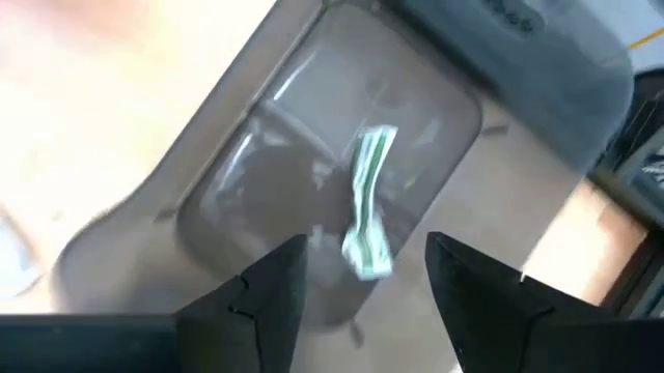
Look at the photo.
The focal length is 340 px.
In the gripper's forward direction, the gap from the tips to the pale greenish sachet measures 8 cm.
In this image, the pale greenish sachet sits on the gripper's right.
